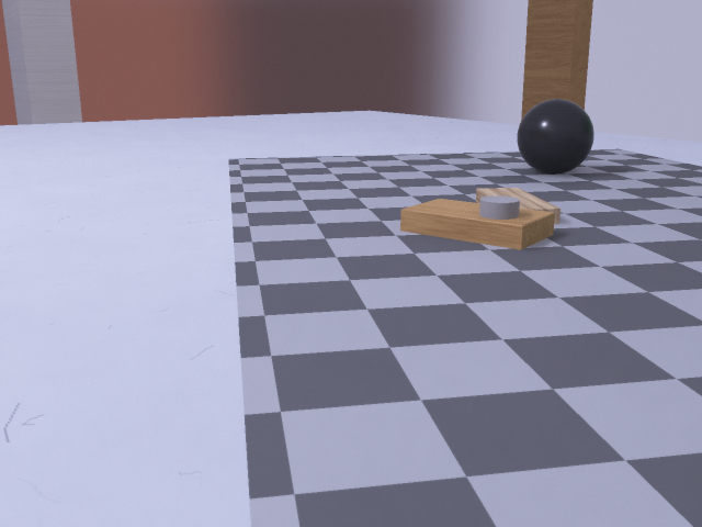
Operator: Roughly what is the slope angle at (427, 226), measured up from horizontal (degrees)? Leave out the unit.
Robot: 90
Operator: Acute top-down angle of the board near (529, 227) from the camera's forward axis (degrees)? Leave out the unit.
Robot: 53
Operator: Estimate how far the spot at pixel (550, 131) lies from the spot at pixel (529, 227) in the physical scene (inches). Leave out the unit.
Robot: 8.5
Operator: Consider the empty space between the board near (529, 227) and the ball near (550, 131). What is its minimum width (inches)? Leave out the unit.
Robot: 6.7
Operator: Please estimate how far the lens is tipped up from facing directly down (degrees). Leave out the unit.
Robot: 75
